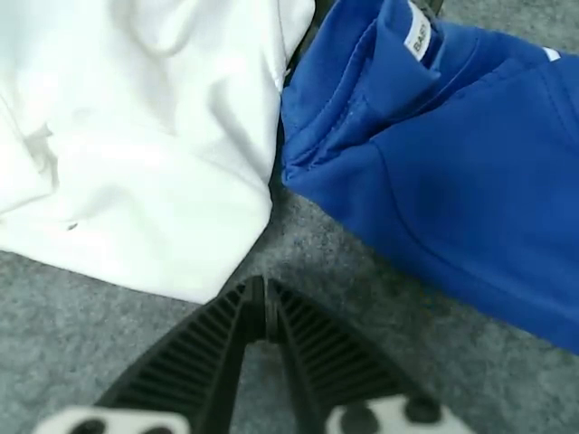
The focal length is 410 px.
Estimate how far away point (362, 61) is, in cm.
14.0
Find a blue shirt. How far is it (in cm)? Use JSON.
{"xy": [452, 181], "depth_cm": 14.7}
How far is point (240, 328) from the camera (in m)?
0.106
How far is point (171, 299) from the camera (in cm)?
15.0
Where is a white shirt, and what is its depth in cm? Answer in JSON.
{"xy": [137, 146], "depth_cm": 12.7}
